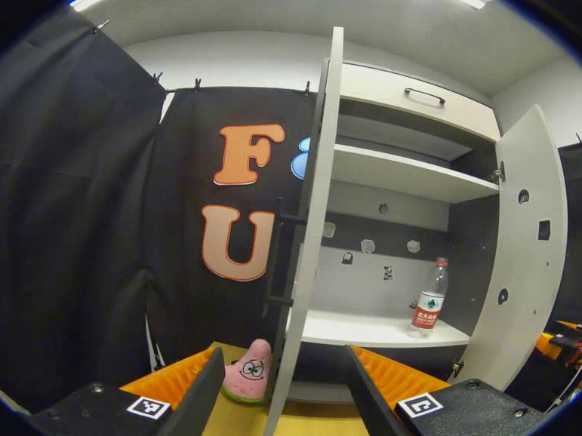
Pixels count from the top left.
sensor-to-surface at (199,154) distance (cm): 93.6
the surface at (438,181) depth value (cm): 54.3
farthest of the surface at (429,310) and the surface at (82,297): surface at (82,297)
more remote of the surface at (448,341) and the surface at (254,198): surface at (254,198)
distance from the surface at (448,341) to the surface at (82,297) (cm): 106.0
